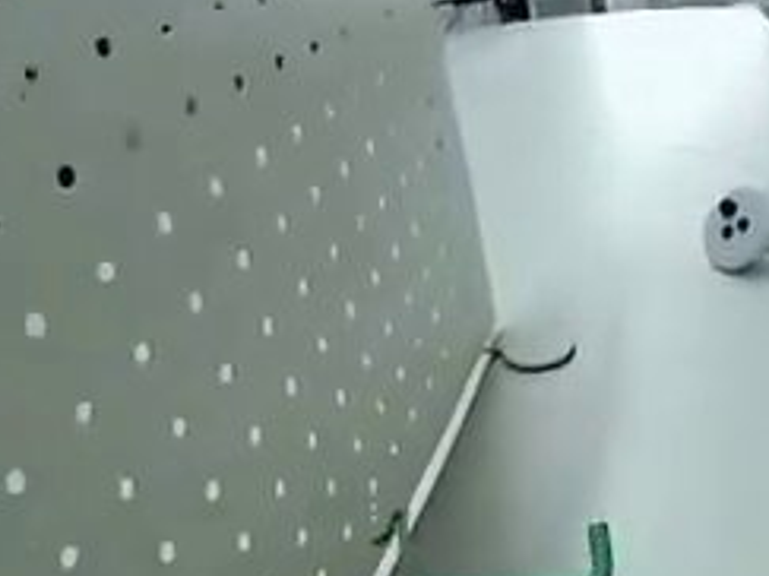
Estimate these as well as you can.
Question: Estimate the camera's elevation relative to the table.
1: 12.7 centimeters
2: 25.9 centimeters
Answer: 2

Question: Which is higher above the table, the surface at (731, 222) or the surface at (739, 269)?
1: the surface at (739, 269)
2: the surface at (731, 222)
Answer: 2

